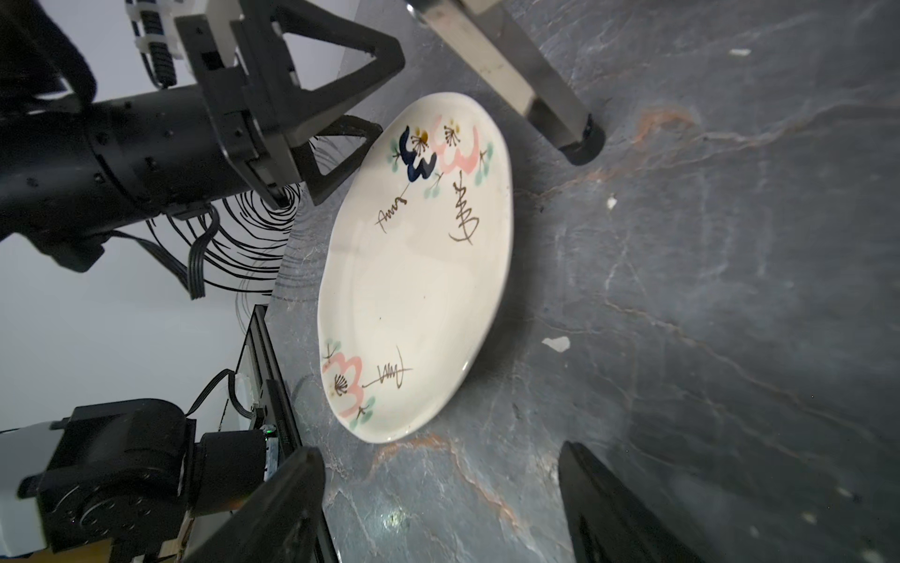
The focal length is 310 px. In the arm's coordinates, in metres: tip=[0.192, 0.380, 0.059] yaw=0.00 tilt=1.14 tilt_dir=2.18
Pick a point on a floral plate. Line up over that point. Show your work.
Floral plate: at (420, 249)
Spot straight below the gripper: (531, 446)
Gap right in the image ≈ -0.060 m
Gap up in the image ≈ 0.100 m
Image right, in the arm's axes = (cos(yaw), sin(yaw)) = (cos(0.00), sin(0.00)) = (1.000, 0.000)
Image up, in the arm's axes = (-sin(yaw), cos(yaw)) = (0.000, 1.000)
Move = gap right × image right + gap up × image up = -0.060 × (1.000, 0.000) + 0.100 × (0.000, 1.000) = (-0.060, 0.100) m
Goal = tip + move = (0.192, 0.380) + (-0.060, 0.100) = (0.132, 0.480) m
Length of the move = √((-0.060)² + 0.100²) = 0.117 m
Lined up before the move (within 0.02 m)? 0.117 ≥ 0.02, so no
